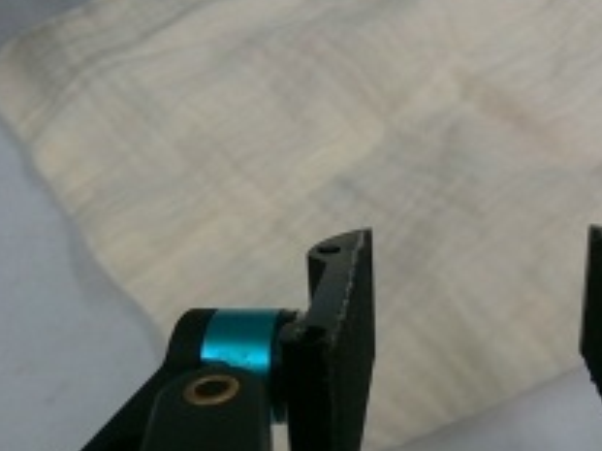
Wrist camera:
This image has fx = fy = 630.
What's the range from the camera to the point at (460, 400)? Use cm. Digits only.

16.4

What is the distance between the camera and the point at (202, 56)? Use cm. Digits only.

26.1

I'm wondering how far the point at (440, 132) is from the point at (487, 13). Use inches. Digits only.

2.5

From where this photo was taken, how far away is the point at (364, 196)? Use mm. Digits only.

208

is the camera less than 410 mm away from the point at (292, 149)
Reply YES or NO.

YES

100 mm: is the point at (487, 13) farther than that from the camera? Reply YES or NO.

YES

